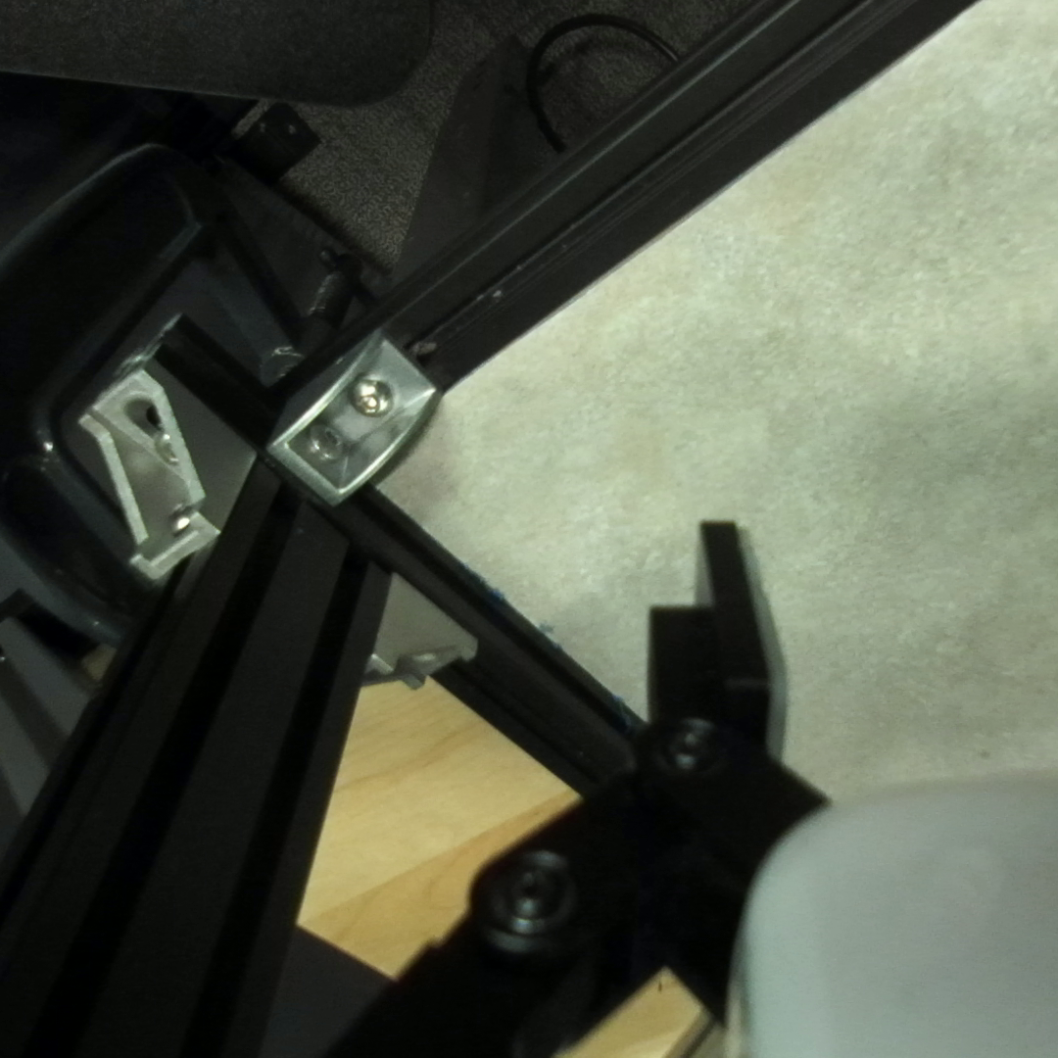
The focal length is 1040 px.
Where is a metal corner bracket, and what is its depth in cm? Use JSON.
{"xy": [358, 415], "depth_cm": 22.6}
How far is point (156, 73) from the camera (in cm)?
35.6
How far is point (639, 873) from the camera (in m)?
0.099
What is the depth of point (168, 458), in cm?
20.5
